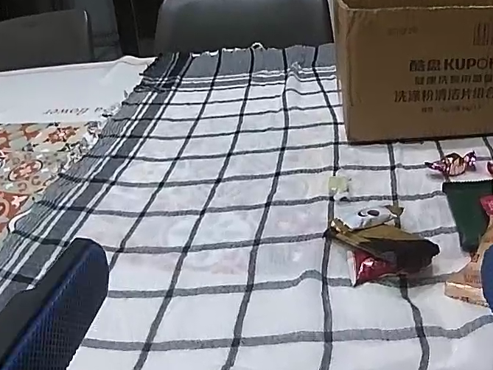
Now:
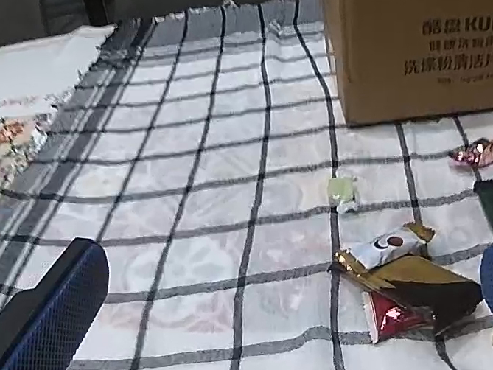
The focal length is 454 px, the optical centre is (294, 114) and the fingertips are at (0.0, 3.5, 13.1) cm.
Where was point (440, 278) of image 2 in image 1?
[404, 237]
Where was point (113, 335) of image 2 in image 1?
[153, 274]
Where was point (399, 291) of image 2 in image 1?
[372, 244]
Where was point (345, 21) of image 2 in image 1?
[349, 58]
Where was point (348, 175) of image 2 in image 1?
[345, 175]
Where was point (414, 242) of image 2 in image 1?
[388, 215]
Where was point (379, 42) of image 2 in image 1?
[374, 75]
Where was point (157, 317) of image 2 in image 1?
[189, 263]
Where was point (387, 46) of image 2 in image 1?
[381, 78]
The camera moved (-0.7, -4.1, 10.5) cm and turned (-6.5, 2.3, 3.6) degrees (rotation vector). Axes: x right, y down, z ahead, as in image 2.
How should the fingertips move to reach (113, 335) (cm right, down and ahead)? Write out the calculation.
Same point in image 1: (153, 274)
Lens distortion: too large to triangulate
Depth by eye: about 24.6 cm
Right of the camera: about -11.4 cm
Down from the camera: about 14.0 cm
Offset = (right, down, depth) - fingertips = (-11.4, 14.0, 24.6) - (0.0, 3.5, 13.1) = (-11.4, 10.5, 11.5) cm
Between the fingers? no
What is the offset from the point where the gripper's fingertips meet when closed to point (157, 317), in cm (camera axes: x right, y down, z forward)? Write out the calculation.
Same point in image 1: (189, 263)
Lens distortion: too large to triangulate
Depth by eye: about 25.8 cm
Right of the camera: about -8.7 cm
Down from the camera: about 12.9 cm
Offset = (right, down, depth) - fingertips = (-8.7, 12.9, 25.8) - (0.0, 3.5, 13.1) = (-8.7, 9.4, 12.7) cm
Between the fingers? no
